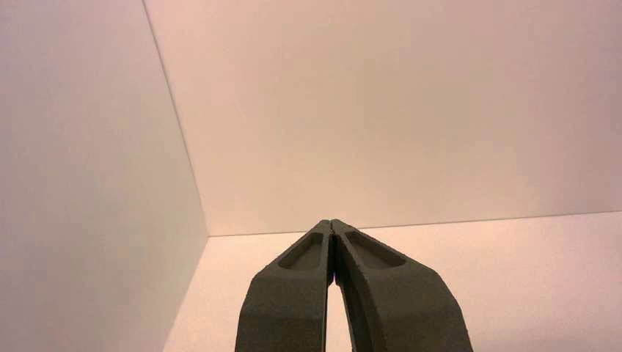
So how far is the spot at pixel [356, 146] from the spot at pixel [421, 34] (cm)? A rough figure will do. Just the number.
23
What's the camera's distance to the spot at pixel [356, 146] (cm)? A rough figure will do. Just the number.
64
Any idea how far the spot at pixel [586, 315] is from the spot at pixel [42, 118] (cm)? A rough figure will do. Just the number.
81
